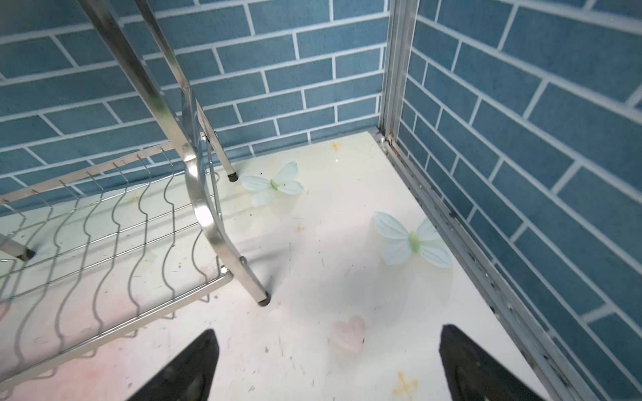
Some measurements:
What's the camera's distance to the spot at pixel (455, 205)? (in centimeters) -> 37.5 centimeters
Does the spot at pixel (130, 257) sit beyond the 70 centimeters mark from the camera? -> no
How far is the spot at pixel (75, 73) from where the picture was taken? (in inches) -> 12.9 inches
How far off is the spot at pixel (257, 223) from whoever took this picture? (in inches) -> 13.6 inches
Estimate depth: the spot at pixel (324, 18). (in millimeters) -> 359 millimeters
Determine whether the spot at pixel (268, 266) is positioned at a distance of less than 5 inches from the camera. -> no
